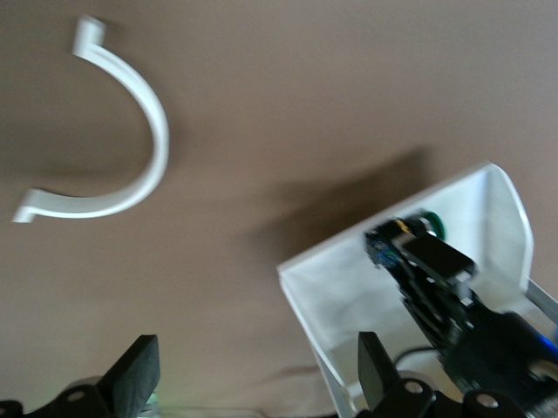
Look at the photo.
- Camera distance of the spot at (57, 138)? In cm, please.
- 29.4 cm
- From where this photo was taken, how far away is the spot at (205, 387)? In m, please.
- 0.608 m
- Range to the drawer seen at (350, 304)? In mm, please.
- 440 mm
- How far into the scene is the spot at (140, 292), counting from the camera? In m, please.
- 0.427 m
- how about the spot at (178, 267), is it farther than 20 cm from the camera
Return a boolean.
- true
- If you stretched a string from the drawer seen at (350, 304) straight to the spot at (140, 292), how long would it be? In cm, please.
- 26.9 cm
